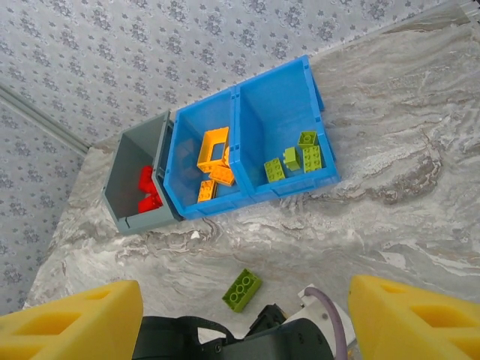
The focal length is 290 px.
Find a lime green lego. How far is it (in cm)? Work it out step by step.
Pixel: (241, 292)
Endpoints: (229, 307), (254, 274)
Size in the image = √((254 - 229)² + (307 - 274)²) = 41 px
Actual size ≈ 6.3 cm
Depth = focal length × actual size / size in the image = 290 × 6.3 / 41 = 44.6 cm
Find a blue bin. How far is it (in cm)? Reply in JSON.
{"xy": [279, 104], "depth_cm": 62.6}
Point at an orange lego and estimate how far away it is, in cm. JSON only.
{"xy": [220, 174], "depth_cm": 61.5}
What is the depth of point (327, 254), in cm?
45.3
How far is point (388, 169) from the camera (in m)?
0.48
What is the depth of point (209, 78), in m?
0.81
